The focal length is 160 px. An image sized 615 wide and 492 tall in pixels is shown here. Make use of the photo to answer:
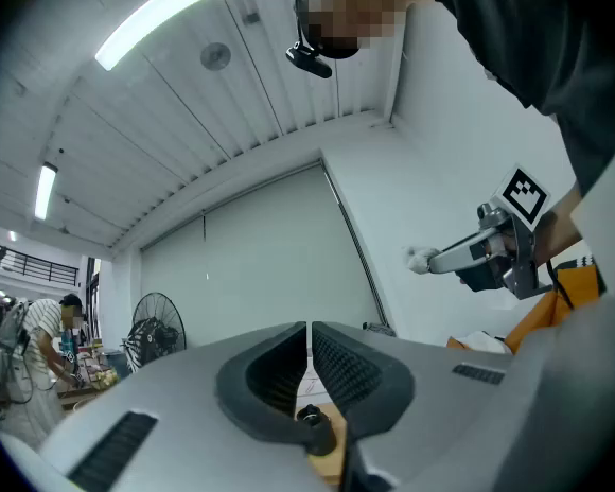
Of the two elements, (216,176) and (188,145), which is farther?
(216,176)

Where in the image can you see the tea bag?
(423, 259)

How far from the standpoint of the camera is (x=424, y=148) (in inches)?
53.59

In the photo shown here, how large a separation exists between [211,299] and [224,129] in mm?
1960

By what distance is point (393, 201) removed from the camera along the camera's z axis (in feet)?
4.366

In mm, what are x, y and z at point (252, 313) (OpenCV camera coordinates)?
(-583, 719, 1587)

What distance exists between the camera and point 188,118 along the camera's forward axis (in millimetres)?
1134

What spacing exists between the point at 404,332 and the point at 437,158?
5.506 feet

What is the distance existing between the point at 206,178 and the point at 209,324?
189.0 centimetres

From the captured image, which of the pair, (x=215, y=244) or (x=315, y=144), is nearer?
(x=315, y=144)

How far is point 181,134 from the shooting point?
1.261 metres

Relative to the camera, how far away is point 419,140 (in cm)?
137.8

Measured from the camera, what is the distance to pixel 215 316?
5.469 ft

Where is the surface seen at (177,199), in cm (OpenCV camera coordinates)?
(-188.7, -67.4, 191.6)

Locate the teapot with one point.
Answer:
(310, 420)

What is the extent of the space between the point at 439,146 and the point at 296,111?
1.498 m

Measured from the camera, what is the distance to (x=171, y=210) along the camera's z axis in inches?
74.99

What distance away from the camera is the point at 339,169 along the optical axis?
152.4cm

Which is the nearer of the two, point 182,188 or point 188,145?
point 188,145
